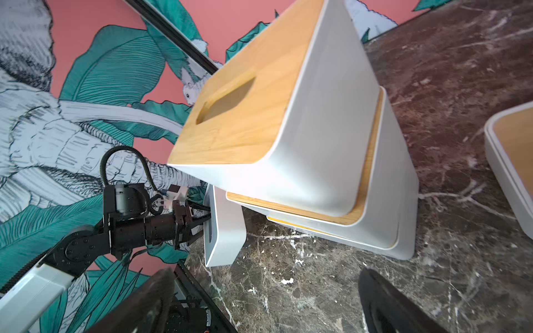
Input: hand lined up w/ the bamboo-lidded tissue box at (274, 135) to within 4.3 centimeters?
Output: No.
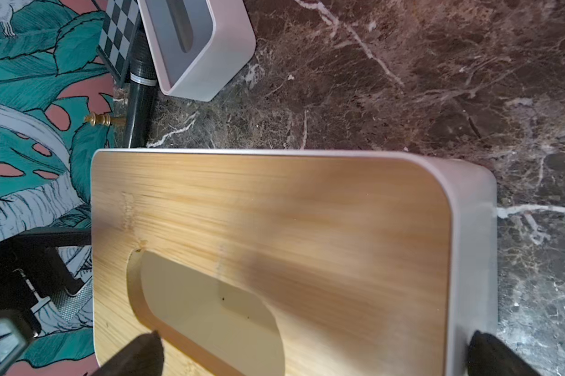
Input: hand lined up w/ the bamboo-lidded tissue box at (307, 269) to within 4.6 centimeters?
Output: Yes.
